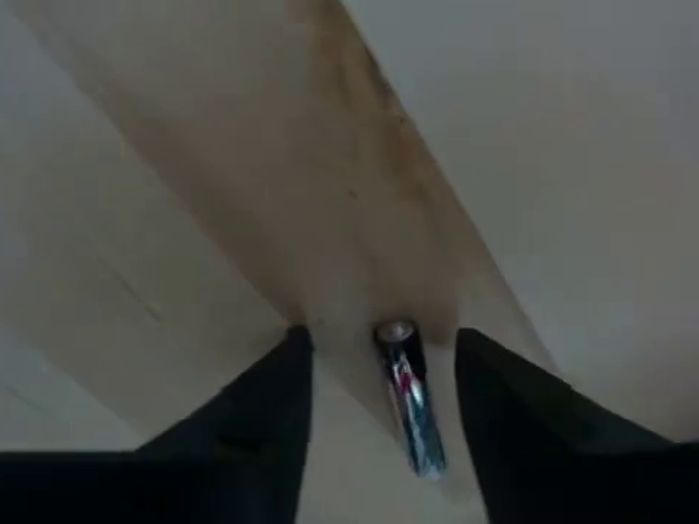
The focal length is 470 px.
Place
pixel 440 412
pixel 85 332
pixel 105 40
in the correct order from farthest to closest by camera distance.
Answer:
pixel 440 412 > pixel 85 332 > pixel 105 40

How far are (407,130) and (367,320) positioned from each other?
0.135 ft

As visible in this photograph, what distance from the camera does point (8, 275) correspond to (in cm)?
8.9

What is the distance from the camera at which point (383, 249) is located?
98mm

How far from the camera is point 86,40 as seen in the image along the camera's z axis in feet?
0.246

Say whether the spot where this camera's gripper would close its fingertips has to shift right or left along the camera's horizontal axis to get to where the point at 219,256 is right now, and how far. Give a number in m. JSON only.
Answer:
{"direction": "left", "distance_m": 0.033}

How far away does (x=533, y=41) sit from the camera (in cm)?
8.5

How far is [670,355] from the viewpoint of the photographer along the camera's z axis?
0.121 metres

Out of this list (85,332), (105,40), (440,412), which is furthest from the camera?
(440,412)

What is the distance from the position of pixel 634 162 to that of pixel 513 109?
3.0cm

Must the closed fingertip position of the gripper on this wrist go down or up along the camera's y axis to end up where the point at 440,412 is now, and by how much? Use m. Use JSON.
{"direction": "down", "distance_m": 0.018}

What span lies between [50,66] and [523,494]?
0.102 meters

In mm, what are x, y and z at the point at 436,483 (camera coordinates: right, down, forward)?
(23, 60, 129)

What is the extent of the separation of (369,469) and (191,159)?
89 millimetres

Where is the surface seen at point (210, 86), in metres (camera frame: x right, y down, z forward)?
(-0.024, -0.030, 0.081)

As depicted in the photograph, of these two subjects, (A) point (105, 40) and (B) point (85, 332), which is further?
(B) point (85, 332)

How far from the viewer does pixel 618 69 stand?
0.090m

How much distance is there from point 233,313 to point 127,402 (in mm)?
33

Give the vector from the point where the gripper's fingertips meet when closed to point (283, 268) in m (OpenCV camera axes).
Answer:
(-0.020, -0.018, -0.013)

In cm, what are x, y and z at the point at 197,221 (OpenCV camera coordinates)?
(-2.9, -0.8, 9.0)

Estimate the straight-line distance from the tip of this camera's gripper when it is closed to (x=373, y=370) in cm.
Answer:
0.6

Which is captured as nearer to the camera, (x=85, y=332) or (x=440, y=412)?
(x=85, y=332)

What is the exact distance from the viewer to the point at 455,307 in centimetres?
10.6

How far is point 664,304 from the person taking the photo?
0.375ft

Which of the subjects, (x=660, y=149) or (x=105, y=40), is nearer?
(x=105, y=40)

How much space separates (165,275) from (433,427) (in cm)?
7.4

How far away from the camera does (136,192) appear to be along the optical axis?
0.282 feet
